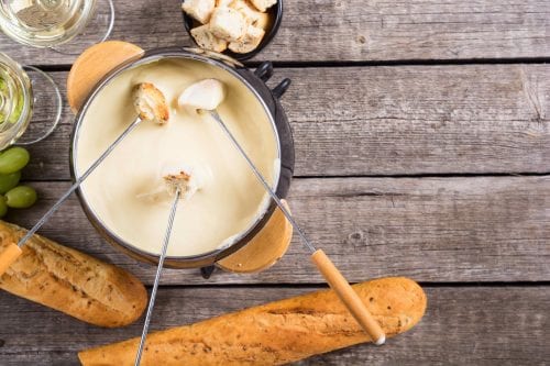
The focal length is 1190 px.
pixel column 231, row 142 distance from viewpoint = 97.9 cm.
the long baguette loaf at column 273, row 330 distance from viewpoint = 112.9 cm.
the black fondue pot at column 271, row 111 depth from viewpoint = 97.1 cm.
pixel column 360, row 253 or the fondue pot at column 254, row 82 nearer camera = The fondue pot at column 254, row 82.
pixel column 541, row 89 z-depth = 117.8 cm.
the toasted bread piece at column 151, row 103 vs pixel column 435, row 175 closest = The toasted bread piece at column 151, row 103.
distance camera to the fondue fork at column 330, row 273 = 94.7 cm.
